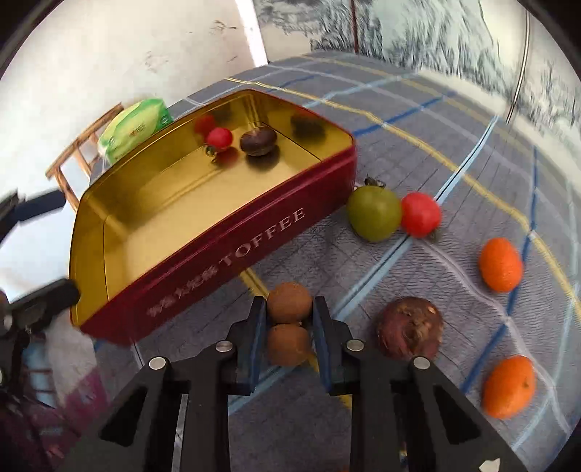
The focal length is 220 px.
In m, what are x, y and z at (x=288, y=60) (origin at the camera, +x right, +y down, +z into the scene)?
(0.000, -0.483, 0.433)

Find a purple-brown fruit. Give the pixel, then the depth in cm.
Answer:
[410, 329], 9.3 cm

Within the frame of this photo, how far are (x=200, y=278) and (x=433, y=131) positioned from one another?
29.2 cm

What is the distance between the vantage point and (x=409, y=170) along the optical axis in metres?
0.17

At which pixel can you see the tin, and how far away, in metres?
[225,251], 0.123 metres

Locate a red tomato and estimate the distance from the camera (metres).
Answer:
(220, 138), 0.204 metres

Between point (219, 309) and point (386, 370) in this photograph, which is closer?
point (386, 370)

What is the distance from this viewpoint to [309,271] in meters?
0.14

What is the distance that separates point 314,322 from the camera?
10.4 cm

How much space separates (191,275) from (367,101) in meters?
0.31

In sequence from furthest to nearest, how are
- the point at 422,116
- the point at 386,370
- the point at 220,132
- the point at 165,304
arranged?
the point at 422,116 > the point at 220,132 > the point at 165,304 > the point at 386,370

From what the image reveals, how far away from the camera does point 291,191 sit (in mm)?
121

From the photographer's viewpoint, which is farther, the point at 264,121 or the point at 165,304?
the point at 264,121

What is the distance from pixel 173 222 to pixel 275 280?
4.53 inches

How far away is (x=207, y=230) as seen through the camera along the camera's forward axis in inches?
4.17

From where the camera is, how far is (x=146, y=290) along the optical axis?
0.340 ft

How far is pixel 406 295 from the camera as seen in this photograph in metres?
0.12

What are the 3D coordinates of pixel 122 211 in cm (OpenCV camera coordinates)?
(-19.9, -4.1, 21.0)

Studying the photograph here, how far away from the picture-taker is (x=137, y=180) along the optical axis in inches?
8.35

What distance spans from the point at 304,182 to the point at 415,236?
8.5 cm
